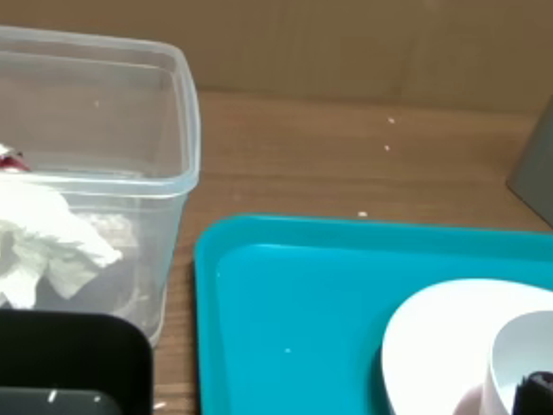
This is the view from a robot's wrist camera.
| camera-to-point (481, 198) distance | 0.532 metres |
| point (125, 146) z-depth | 0.435 metres |
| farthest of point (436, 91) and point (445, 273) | Point (436, 91) |
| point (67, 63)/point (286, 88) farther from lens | Point (286, 88) |
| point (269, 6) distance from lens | 0.584 metres |
